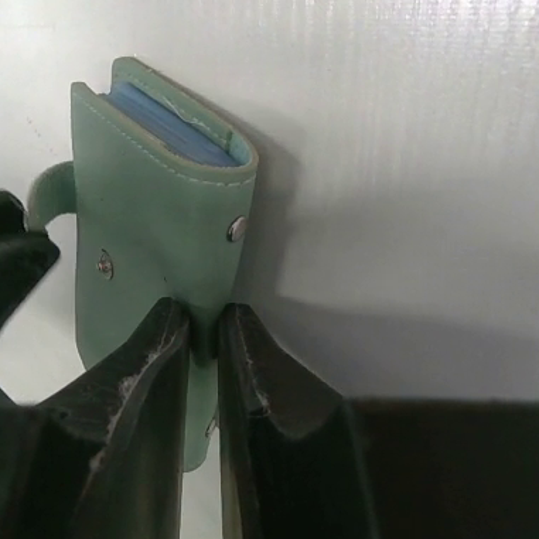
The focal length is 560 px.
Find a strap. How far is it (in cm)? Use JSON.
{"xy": [53, 193], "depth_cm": 17.9}
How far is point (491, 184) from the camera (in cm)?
10.0
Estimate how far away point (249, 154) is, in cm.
13.1
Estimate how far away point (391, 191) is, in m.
0.116
